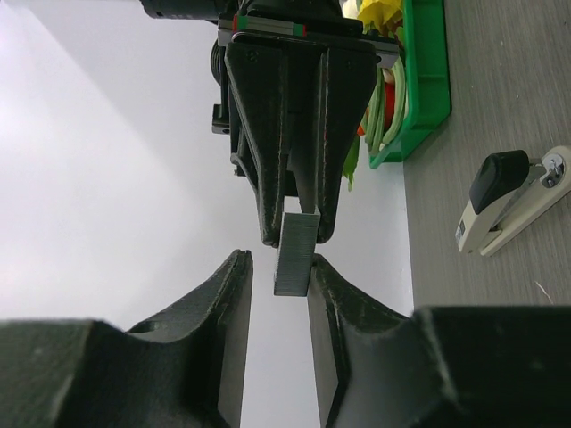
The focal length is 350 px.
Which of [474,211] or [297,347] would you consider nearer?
[474,211]

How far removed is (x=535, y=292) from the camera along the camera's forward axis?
308mm

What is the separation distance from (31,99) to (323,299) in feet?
2.789

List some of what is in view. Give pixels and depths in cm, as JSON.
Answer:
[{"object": "stapler", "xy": [514, 201], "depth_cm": 31.0}, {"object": "staples", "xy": [296, 253], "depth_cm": 12.1}]

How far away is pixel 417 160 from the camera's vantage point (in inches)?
24.00

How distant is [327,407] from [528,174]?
10.64 inches

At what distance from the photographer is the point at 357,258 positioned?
26.01 inches

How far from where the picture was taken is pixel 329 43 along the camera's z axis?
0.141 m

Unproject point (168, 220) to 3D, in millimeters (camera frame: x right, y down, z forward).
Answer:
(-226, 9, 670)

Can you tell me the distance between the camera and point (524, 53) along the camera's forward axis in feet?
1.084

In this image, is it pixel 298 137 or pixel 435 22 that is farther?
pixel 435 22

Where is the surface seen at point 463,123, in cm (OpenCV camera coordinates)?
(22.7, -11.9, 44.6)

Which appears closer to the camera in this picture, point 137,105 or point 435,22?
point 435,22

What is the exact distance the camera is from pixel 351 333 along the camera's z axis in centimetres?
6.1

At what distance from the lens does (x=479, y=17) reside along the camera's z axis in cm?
40.9

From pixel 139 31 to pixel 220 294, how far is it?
836 mm

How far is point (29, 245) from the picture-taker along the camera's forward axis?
25.73 inches

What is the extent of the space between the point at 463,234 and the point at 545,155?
10.5 cm
